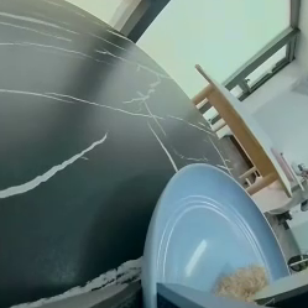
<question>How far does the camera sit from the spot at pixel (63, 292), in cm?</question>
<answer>About 7.0 cm.</answer>
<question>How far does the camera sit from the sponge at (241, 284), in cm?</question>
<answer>About 13.0 cm.</answer>
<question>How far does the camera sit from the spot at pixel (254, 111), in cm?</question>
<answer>About 319.9 cm.</answer>
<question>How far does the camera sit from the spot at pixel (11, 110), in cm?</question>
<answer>About 11.6 cm.</answer>
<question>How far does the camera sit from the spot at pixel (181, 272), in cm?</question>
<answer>About 12.2 cm.</answer>
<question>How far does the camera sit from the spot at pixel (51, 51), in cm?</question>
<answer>About 19.7 cm.</answer>
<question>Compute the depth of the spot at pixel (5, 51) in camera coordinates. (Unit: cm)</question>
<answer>About 14.8 cm.</answer>
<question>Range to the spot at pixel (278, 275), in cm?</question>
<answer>About 17.9 cm.</answer>
